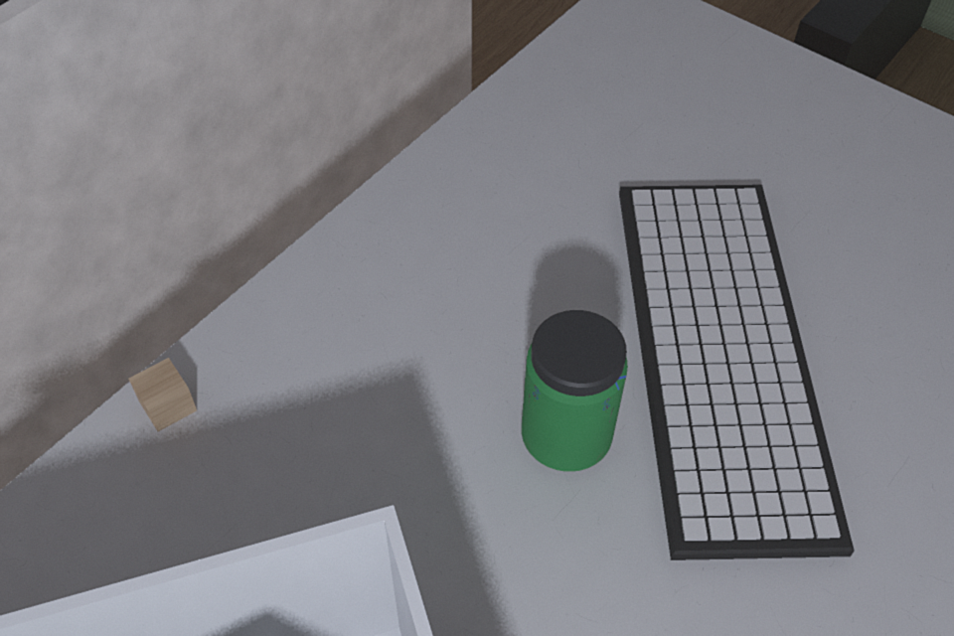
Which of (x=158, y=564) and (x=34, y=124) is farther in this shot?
(x=34, y=124)

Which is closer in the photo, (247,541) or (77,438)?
(247,541)

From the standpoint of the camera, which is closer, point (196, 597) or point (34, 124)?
point (196, 597)

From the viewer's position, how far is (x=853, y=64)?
200.9 cm

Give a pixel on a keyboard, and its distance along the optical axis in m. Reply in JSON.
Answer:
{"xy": [727, 380], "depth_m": 0.844}

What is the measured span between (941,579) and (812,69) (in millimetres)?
547

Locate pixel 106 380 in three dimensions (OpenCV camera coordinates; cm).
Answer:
(-41.5, 7.0, 120.4)

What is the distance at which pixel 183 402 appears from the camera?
32.52 inches

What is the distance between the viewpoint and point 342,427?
835 mm

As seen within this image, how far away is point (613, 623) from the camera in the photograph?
0.743 m

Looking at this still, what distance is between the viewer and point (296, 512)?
0.792 m

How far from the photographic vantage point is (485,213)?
3.182 feet

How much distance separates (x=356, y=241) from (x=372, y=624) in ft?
1.178

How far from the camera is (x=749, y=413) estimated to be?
82.5cm

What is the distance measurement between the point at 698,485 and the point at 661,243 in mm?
235

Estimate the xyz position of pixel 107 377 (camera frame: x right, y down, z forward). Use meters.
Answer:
(-0.414, 0.066, 1.203)

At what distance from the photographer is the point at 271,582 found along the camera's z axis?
0.621 m

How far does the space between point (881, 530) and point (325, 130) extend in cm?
79.7
